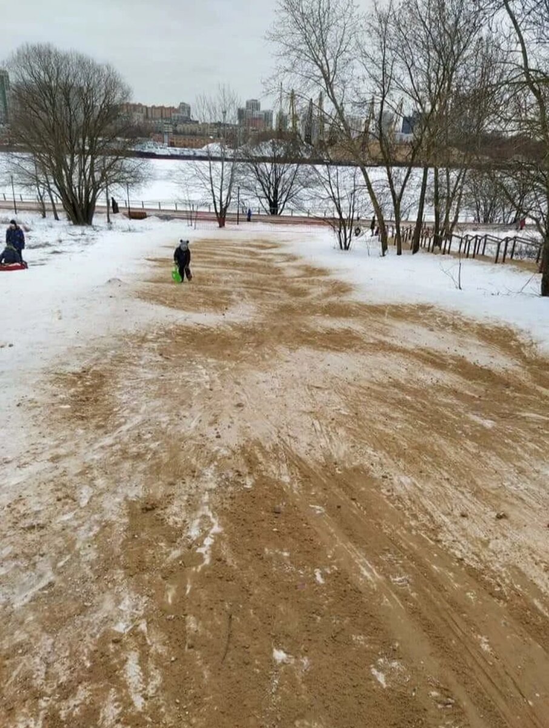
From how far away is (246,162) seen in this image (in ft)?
161

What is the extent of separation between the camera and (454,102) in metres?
12.7

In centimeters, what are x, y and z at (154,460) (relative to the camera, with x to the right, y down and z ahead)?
(-117, 93, 452)

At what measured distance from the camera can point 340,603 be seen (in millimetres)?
3051

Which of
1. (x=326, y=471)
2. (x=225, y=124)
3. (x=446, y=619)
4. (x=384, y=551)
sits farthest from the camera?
(x=225, y=124)

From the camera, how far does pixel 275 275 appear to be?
1533 centimetres

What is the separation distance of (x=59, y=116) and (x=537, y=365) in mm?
31945

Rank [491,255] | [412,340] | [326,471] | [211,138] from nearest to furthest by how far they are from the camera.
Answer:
[326,471]
[412,340]
[491,255]
[211,138]

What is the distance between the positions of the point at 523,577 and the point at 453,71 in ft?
63.4

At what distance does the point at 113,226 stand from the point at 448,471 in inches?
1287

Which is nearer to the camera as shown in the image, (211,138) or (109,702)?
(109,702)

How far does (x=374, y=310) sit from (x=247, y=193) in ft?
159

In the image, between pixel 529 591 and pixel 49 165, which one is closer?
pixel 529 591

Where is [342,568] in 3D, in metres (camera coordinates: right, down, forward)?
(0.49, 1.47, 3.34)

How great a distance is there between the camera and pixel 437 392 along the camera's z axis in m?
6.38

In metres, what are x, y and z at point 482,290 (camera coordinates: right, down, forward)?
(5.45, -1.93, 12.15)

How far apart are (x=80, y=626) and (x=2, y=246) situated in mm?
20959

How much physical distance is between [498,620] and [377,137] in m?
20.4

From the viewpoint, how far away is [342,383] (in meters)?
6.61

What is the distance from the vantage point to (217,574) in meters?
3.23

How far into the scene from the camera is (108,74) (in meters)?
30.1

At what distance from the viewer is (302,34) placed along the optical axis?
62.4 feet
